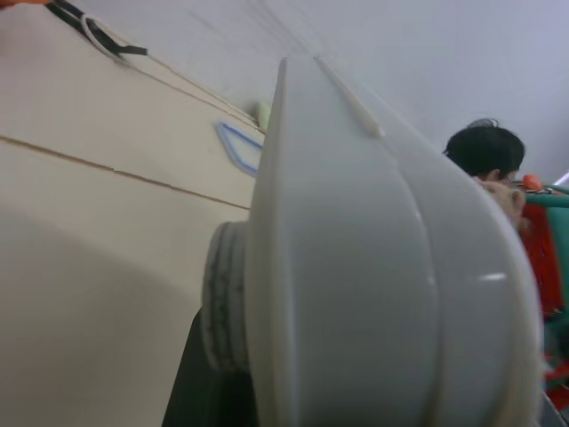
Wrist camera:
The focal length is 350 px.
Query: which of the spot at pixel x=363, y=294 and the spot at pixel x=318, y=39 does the camera see from farther away
Result: spot at pixel x=318, y=39
Query: Let me know the depth of the spot at pixel x=332, y=116. I need it in centimeters. Digits only.
Result: 7.9
Query: How far does the white box located at x=373, y=266 lie from the point of view of this shot? I need it in centimeters. Digits only.
Result: 5.4
Query: Is the spot at pixel x=184, y=86 in front of the spot at pixel x=197, y=406, as seen from the camera?
Result: No.
Query: Q: distance between the white box located at x=373, y=266 and the spot at pixel x=361, y=397? I need it in centimeters. Digits only.
Result: 1.9
Query: what is distance of the spot at pixel x=425, y=160 to the camera
I need it in centimeters. Digits only.
Result: 6.6
Query: how far is it the spot at pixel x=197, y=406 to the spot at pixel x=425, y=160
I need it in centimeters. Digits only.
Result: 6.1
